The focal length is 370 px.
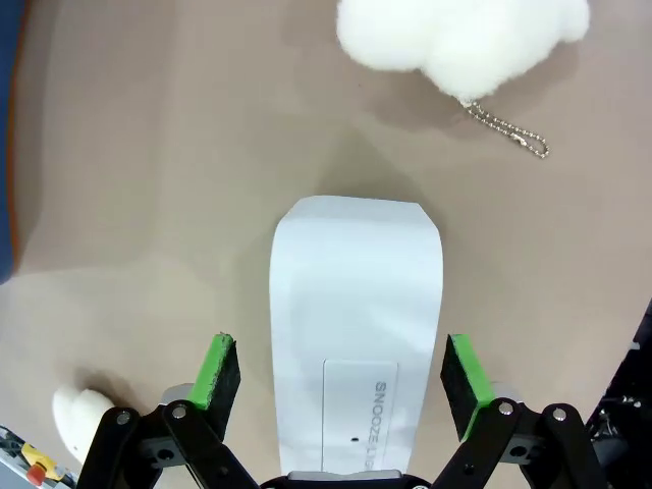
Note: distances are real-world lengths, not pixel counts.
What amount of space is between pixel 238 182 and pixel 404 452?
0.13 m

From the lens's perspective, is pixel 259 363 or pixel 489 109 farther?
pixel 259 363

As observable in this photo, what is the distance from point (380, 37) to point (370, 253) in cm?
7.3

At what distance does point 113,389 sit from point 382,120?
246 millimetres

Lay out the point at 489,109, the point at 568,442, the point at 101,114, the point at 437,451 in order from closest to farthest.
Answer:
the point at 568,442 → the point at 489,109 → the point at 101,114 → the point at 437,451

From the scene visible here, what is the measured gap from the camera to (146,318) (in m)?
0.20

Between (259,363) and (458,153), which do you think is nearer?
(458,153)

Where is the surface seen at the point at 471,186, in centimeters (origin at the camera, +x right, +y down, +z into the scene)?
(6.3, -2.8, 15.1)

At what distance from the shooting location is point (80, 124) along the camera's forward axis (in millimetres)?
165

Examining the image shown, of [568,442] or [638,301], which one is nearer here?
[568,442]

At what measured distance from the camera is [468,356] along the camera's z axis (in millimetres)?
125

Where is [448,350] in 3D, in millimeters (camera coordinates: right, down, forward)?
(48, 39, 138)

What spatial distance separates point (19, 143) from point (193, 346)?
177 mm

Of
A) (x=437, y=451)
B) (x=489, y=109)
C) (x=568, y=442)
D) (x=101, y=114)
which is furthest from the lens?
(x=437, y=451)

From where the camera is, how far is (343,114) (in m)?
0.15

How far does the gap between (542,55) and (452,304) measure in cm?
11.8

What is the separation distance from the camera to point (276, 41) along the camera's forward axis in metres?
0.14

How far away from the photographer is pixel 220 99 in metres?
0.15

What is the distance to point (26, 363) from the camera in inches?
9.32

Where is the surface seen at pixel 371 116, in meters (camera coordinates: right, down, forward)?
(0.019, -0.057, 0.148)

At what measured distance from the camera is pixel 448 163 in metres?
0.15

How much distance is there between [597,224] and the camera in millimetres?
147

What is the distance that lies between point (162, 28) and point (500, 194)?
0.18 meters
